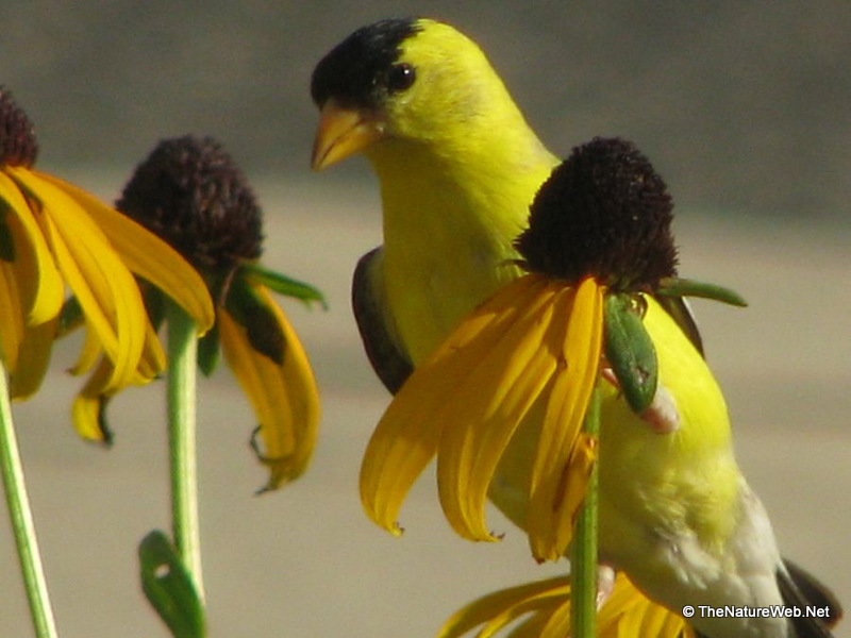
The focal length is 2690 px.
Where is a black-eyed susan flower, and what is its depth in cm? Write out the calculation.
Position in the image: (543, 356)
Edge pixels: (396, 532), (654, 174)
Size in the image = sqrt((654 - 396)^2 + (532 - 174)^2) = 441 px
Actual size: about 5.7 cm
Depth = focal length * actual size / size in the image = 2690 * 5.7 / 441 = 34.8 cm
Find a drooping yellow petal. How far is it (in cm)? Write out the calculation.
Position in the image: (565, 426)
Edge pixels: (539, 558), (590, 278)
Size in the image = sqrt((590 - 539)^2 + (558 - 278)^2) = 285 px
Actual size: about 3.5 cm
Depth = focal length * actual size / size in the image = 2690 * 3.5 / 285 = 33.0 cm
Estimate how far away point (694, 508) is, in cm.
48.5
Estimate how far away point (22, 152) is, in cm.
39.3
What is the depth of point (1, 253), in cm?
37.8
